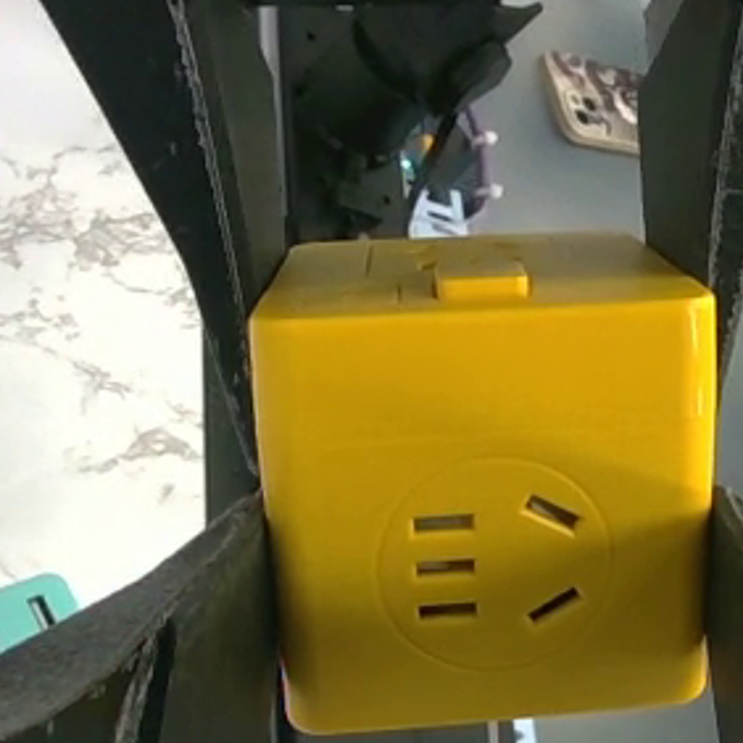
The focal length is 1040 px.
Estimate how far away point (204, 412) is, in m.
0.461
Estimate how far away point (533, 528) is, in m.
0.133
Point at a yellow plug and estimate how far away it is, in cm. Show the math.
Pixel: (486, 407)
Edge pixels: (264, 491), (712, 467)
Size in pixels = √((712 - 264)² + (491 - 467)²) = 449 px
Physical size ≈ 5.7 cm
Depth = focal length · physical size / size in pixels = 1040 · 5.7 / 449 = 13.2 cm
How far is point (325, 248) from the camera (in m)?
0.157
